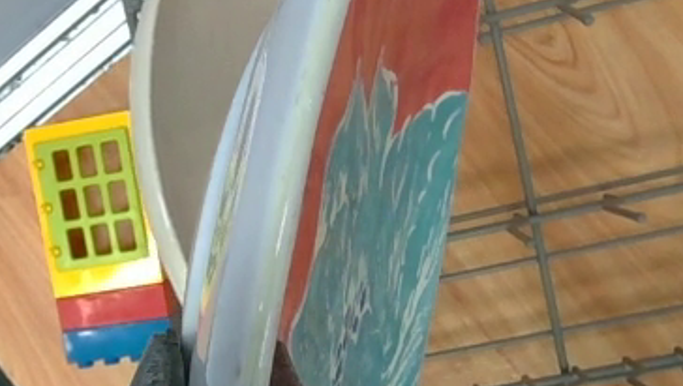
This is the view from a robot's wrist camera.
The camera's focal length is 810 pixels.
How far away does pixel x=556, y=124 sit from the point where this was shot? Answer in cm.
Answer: 46.1 centimeters
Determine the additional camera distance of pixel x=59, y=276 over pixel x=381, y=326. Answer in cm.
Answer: 25.1 centimeters
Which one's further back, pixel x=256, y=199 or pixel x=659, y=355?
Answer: pixel x=659, y=355
